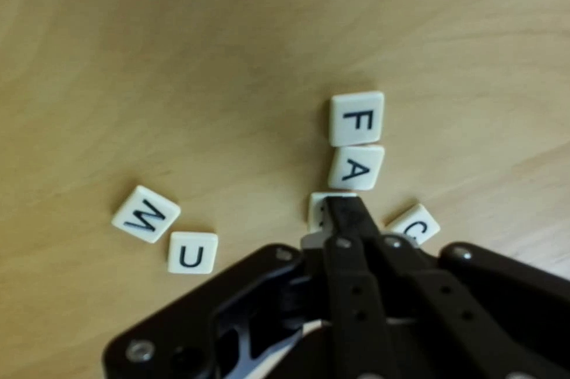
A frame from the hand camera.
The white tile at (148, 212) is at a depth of 15 centimeters.
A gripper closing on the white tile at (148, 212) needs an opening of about 2 centimeters.
